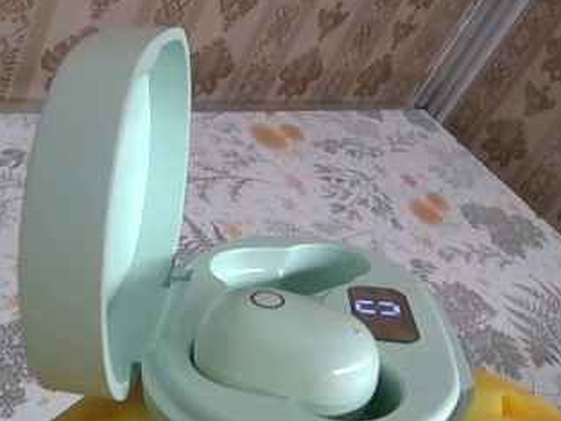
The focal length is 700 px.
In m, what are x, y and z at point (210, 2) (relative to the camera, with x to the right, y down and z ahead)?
(-0.064, -0.190, 0.630)

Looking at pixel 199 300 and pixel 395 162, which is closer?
pixel 199 300

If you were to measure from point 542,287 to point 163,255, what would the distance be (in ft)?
2.216

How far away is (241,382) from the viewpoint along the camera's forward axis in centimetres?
7.6

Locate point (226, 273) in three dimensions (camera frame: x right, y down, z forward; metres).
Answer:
(-0.008, 0.009, 0.106)

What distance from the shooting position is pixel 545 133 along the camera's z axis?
0.907 m

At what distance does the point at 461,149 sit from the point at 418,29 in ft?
0.542

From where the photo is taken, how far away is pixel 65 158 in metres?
0.064

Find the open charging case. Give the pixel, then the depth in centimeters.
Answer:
(97, 212), 6.3 centimeters

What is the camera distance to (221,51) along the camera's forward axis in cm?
68.3

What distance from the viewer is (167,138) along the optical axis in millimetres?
111

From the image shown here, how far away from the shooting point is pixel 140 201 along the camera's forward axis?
10.8 centimetres

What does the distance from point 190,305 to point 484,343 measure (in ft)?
1.773

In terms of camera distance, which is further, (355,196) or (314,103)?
(314,103)

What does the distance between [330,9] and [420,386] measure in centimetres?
70.2

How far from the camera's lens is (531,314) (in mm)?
666

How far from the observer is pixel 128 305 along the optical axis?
93mm

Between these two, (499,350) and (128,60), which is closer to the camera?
(128,60)
